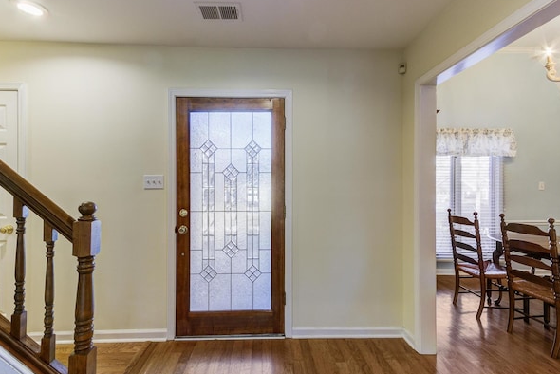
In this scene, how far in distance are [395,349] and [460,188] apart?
2.74m

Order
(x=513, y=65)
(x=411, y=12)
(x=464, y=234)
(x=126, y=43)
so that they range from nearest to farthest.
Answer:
1. (x=411, y=12)
2. (x=126, y=43)
3. (x=464, y=234)
4. (x=513, y=65)

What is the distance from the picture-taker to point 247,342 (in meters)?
2.53

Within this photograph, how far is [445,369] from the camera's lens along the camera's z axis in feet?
6.99

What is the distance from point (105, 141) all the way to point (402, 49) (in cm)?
273

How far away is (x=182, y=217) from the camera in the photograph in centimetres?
259

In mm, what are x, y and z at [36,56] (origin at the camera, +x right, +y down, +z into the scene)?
(-2052, -1100, 2529)

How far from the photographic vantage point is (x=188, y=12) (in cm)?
209

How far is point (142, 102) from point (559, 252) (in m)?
3.69

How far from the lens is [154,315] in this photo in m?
2.58

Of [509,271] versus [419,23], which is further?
[509,271]

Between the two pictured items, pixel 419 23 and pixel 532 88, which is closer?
pixel 419 23

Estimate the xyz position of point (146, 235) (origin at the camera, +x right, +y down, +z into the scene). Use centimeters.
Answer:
(-116, 43, 258)

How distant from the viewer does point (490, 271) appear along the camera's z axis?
10.1 ft

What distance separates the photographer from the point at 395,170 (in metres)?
2.65

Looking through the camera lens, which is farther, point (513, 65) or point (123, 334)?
point (513, 65)

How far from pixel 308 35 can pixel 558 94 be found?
410 cm

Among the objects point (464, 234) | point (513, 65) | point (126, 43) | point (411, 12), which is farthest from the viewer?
point (513, 65)

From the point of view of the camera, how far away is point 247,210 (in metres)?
2.64

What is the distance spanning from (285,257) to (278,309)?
1.52 ft

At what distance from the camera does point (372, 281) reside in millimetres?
2635

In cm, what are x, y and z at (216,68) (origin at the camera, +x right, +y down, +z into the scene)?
(-55, -103, 260)

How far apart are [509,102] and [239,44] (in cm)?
391
